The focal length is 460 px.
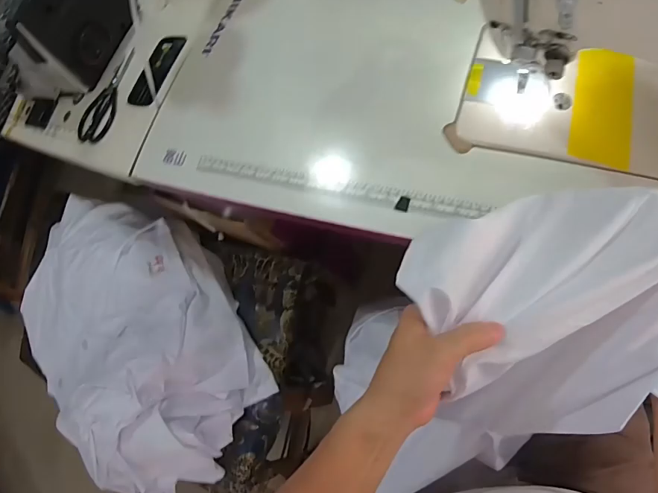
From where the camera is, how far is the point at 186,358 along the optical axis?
2.473 feet

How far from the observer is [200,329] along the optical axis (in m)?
0.784

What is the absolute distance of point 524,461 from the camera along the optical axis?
1.730ft

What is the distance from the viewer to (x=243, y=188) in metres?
0.571

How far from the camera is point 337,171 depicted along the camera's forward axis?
1.715 feet

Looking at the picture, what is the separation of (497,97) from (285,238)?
47.7cm

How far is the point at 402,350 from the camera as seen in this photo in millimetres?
363

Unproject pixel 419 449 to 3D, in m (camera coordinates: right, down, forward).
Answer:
(0.094, 0.246, 0.509)

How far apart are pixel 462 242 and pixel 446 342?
0.279ft

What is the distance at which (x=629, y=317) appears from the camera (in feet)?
1.062

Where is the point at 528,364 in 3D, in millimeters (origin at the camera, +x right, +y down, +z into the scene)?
(185, 118, 401)

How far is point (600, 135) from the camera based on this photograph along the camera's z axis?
16.31 inches

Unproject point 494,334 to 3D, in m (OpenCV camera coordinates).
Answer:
(0.128, 0.072, 0.342)

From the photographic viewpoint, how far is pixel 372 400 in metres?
0.363
